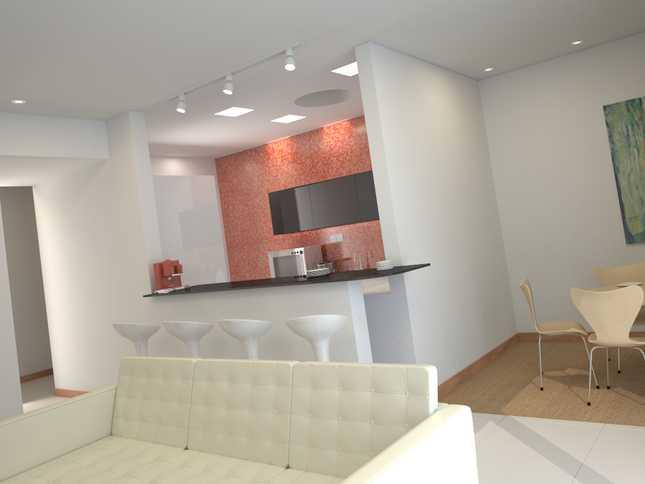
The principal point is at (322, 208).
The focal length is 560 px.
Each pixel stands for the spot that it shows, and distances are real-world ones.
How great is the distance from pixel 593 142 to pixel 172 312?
15.9 feet

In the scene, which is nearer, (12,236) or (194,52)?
(194,52)

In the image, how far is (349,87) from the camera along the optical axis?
6.36 m

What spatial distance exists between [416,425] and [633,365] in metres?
3.70

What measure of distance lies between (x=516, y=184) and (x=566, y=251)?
3.08ft

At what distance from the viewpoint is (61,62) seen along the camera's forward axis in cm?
440

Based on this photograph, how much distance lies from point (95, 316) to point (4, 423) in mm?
3501

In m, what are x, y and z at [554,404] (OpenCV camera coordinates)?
(1.82, 1.54, 4.37)

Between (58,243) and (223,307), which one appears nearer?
(223,307)

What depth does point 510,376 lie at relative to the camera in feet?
17.4

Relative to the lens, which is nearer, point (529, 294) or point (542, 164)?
point (529, 294)

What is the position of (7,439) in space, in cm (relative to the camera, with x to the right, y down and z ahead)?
(-181, 132, 320)

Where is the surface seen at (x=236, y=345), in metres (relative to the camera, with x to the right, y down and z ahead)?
(-0.79, 1.26, 5.16)

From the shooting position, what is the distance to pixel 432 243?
528 centimetres

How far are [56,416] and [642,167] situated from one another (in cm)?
577

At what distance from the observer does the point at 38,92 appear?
5.04 meters

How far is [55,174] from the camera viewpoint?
681 centimetres

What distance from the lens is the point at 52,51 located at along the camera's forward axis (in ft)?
13.6

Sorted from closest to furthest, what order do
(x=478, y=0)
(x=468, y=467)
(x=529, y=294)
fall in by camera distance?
(x=468, y=467) < (x=478, y=0) < (x=529, y=294)

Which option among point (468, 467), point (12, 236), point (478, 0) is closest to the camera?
point (468, 467)

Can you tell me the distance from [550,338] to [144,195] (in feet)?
16.0

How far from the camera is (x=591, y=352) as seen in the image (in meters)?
4.26

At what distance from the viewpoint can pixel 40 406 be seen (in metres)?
6.79
